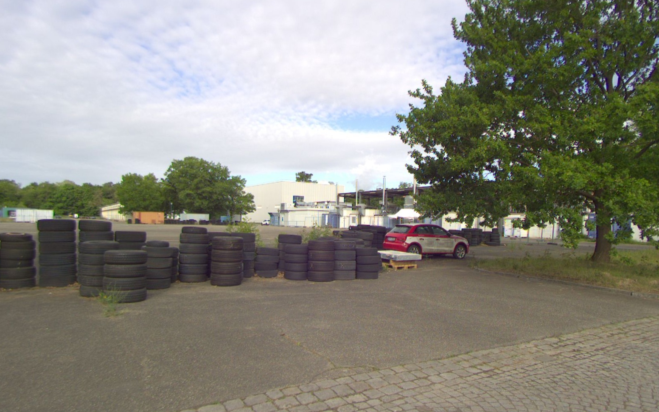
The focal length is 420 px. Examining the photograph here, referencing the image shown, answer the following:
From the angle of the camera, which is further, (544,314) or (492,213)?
(492,213)

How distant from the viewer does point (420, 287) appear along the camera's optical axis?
9.60 meters

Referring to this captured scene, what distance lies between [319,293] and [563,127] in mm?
7440

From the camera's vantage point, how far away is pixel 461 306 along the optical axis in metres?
7.63

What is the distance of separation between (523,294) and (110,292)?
26.6 feet

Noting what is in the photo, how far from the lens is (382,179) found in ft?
244

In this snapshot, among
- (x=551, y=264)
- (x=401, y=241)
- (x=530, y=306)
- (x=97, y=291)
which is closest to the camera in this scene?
(x=97, y=291)

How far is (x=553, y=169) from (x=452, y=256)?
9.33 meters

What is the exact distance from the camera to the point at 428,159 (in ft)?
48.4

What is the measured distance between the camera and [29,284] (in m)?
8.13

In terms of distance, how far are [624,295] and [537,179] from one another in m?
3.56

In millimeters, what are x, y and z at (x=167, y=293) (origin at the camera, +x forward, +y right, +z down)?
(7778, -3056, 1585)

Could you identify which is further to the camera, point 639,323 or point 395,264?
point 395,264

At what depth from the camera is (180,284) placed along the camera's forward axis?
8.86 metres

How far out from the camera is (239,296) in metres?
7.80

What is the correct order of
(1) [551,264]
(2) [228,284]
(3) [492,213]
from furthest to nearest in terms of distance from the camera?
(3) [492,213]
(1) [551,264]
(2) [228,284]

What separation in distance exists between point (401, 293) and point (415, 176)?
670 centimetres

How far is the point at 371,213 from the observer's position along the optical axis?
79283 mm

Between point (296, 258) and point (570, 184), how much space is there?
21.0 feet

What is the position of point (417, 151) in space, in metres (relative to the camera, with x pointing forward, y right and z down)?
(15.39, 3.22, -1.91)

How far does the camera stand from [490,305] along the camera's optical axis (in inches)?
310

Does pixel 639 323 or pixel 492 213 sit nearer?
pixel 639 323

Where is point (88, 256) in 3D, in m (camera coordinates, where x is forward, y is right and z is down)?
(7.25, -4.23, 0.84)
